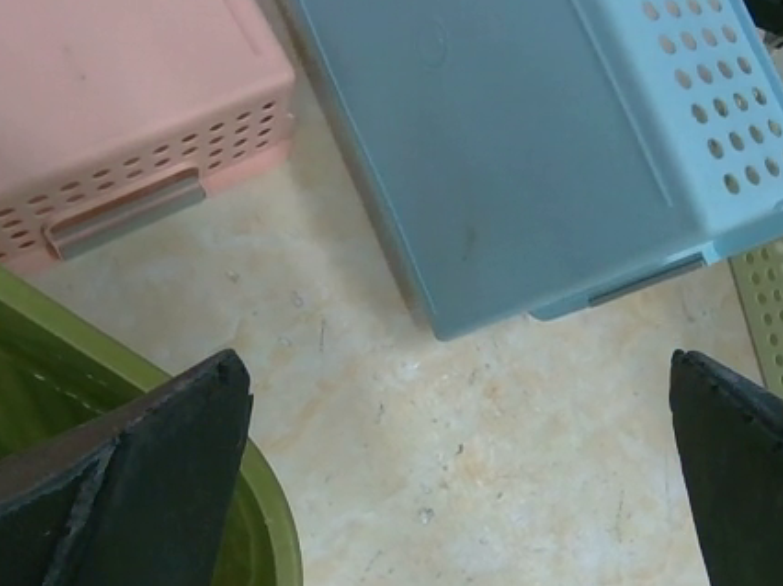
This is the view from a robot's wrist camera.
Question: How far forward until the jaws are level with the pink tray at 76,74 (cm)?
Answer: 19.2

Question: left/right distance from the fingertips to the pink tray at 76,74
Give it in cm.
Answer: left: 17.3

